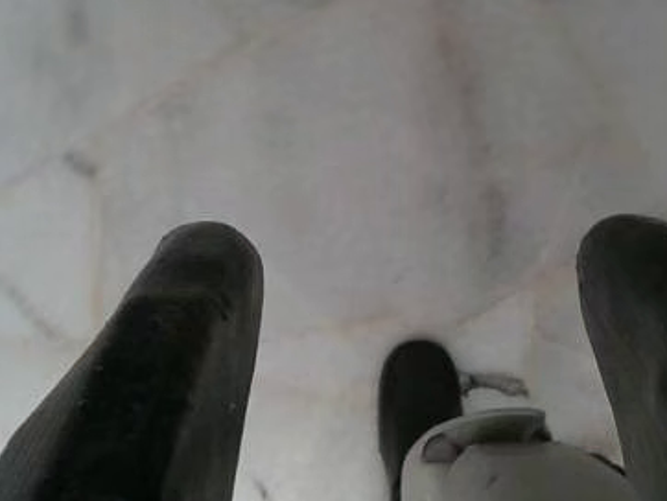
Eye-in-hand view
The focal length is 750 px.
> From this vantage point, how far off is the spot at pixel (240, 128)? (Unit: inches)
26.7
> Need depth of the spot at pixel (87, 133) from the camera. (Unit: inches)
26.9
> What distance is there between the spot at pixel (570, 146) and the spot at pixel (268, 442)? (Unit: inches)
14.7
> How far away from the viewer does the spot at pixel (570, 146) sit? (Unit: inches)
26.2
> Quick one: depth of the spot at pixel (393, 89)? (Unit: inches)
26.5
